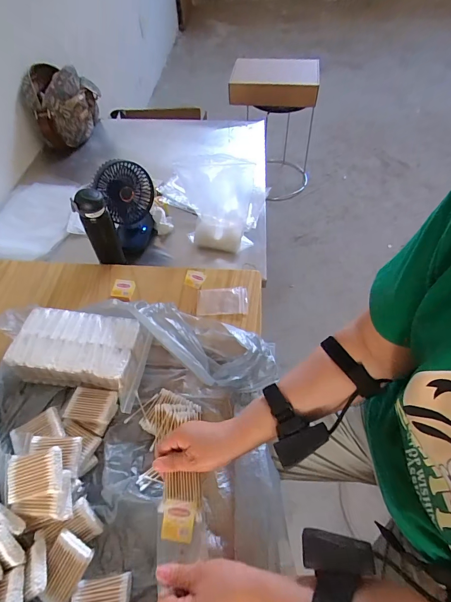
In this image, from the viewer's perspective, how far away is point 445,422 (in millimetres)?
282

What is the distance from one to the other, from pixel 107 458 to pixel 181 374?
0.594 ft

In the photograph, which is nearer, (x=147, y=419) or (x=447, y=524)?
(x=447, y=524)

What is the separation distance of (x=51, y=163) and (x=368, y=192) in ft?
5.016

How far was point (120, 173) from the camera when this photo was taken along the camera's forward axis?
0.815 m

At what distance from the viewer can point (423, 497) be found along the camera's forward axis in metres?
0.350

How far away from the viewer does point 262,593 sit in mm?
345

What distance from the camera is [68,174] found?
1.249 meters

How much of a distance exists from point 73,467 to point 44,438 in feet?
0.223

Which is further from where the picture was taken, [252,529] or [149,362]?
[149,362]

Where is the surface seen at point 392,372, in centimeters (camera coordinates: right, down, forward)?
(21.5, 9.2, 42.8)

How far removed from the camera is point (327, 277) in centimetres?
151.1

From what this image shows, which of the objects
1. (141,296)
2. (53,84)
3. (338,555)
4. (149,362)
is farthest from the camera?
(53,84)

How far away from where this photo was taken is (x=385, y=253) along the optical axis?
1.588m

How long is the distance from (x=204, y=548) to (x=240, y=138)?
4.635 feet

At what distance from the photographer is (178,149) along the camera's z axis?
4.136 ft

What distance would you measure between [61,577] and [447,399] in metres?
0.508

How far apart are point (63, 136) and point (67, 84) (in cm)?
16.9

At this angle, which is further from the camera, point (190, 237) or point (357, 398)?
point (190, 237)

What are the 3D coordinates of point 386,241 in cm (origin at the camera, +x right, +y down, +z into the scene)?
(78.5, -28.9, 161.9)

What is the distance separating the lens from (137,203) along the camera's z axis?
868 mm

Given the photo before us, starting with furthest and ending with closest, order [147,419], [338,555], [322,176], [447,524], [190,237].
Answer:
[322,176]
[190,237]
[147,419]
[338,555]
[447,524]

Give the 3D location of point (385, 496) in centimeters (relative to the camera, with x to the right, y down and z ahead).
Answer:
(20.8, 25.4, 43.2)
